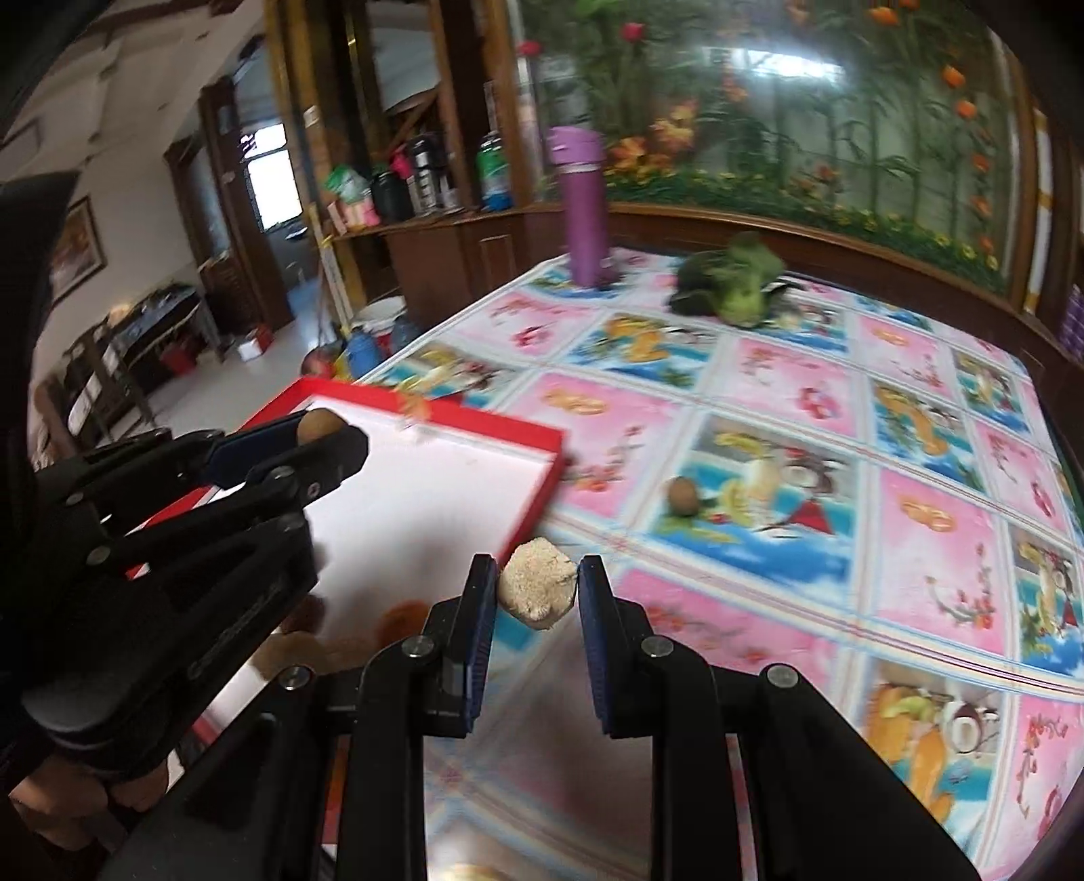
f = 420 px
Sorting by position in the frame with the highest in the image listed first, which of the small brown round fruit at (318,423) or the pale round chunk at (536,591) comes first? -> The small brown round fruit
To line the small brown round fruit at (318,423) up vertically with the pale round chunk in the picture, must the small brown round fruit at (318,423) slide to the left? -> No
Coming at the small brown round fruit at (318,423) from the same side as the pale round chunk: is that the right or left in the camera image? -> Right
